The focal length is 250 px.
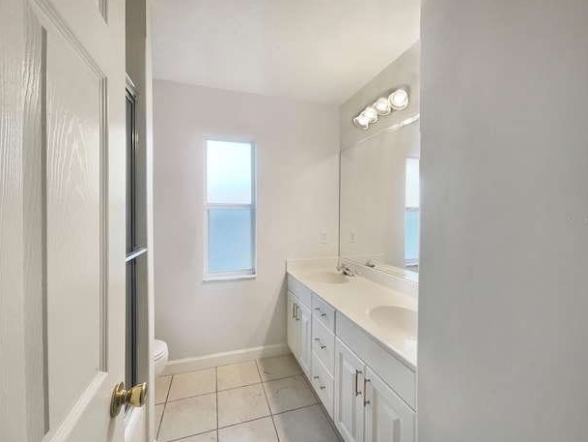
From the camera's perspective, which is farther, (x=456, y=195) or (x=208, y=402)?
(x=208, y=402)

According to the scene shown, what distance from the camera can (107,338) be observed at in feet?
1.88

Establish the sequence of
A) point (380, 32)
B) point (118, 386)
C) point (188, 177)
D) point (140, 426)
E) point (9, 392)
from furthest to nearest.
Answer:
point (188, 177) > point (380, 32) > point (140, 426) > point (118, 386) > point (9, 392)

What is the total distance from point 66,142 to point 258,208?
1.93 metres

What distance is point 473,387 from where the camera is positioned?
1.92 feet

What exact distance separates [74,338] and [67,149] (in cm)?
33

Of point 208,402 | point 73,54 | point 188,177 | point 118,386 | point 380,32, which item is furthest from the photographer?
point 188,177

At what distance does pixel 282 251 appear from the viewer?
244 cm

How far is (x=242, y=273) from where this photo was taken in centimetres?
242

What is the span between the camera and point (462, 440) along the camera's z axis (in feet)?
2.01

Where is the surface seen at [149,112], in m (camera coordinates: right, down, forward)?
(-0.76, -0.57, 1.31)

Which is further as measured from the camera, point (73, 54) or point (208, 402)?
point (208, 402)

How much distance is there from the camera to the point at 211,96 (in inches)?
87.2

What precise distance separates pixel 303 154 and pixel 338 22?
1.15m

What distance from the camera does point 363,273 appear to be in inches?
87.6

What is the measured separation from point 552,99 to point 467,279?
40 cm

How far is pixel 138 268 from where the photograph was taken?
128cm

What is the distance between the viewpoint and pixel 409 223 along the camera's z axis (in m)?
1.82

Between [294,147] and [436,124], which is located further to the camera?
[294,147]

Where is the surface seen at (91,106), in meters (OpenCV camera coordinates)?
(-0.42, -0.24, 0.52)

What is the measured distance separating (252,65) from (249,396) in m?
2.51

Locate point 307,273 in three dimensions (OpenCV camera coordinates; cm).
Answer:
(13, 50, 241)

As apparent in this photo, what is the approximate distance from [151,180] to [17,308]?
1.20m
